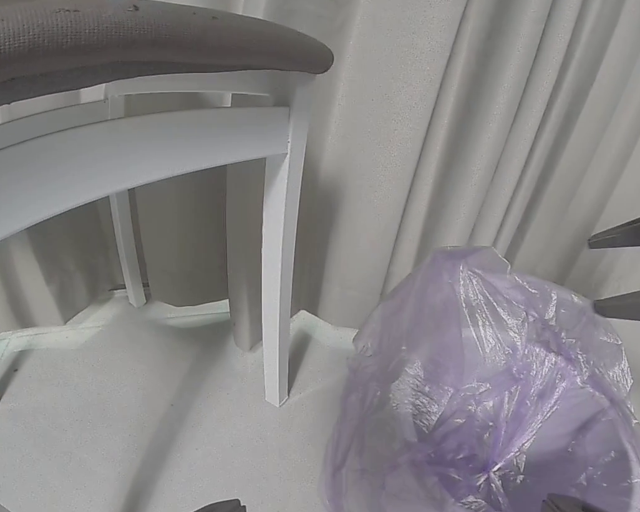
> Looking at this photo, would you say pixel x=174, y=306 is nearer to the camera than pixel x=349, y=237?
No.
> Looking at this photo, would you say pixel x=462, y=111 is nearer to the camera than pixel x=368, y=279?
Yes.
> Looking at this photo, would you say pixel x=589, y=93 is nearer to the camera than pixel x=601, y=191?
Yes.
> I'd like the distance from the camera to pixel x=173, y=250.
Roughly 55.1 centimeters.
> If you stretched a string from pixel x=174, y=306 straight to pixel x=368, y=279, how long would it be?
Roughly 38.9 centimeters.
